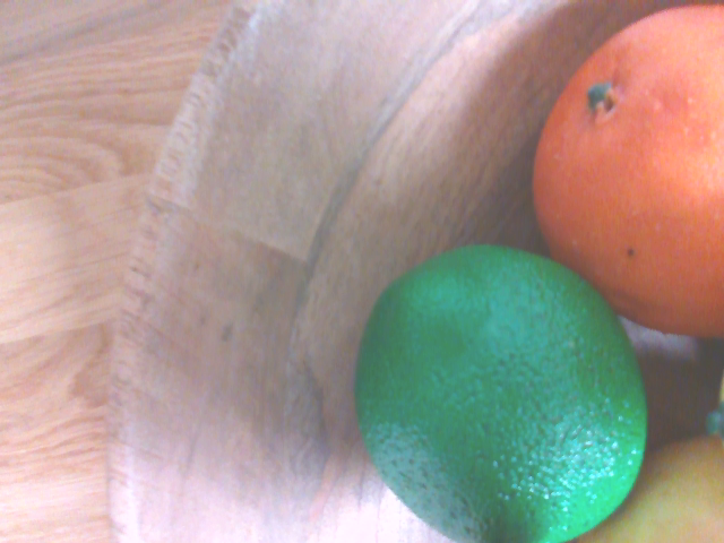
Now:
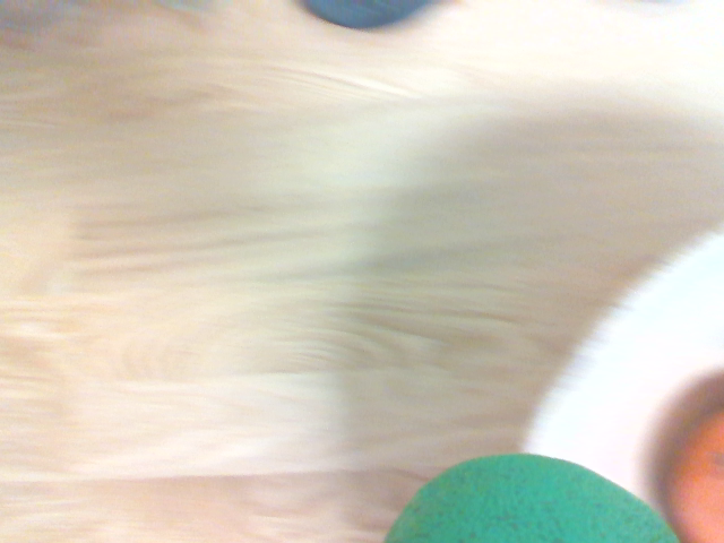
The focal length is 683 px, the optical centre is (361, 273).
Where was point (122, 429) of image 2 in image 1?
out of view
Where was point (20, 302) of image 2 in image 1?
out of view
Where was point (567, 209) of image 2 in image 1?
out of view
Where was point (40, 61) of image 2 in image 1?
out of view
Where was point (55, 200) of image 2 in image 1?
out of view
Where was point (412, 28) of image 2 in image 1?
out of view
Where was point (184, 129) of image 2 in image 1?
out of view
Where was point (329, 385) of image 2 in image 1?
[49, 216]
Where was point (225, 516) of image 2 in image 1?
out of view
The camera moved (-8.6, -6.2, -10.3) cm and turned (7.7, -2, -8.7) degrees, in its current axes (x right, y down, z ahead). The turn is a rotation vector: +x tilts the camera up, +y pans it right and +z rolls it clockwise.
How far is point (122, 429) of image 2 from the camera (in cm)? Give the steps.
Same point in image 1: out of view, so can't triangulate
Depth ≈ 36.7 cm
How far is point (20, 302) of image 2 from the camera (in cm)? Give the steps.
Same point in image 1: out of view, so can't triangulate
Depth ≈ 38.7 cm
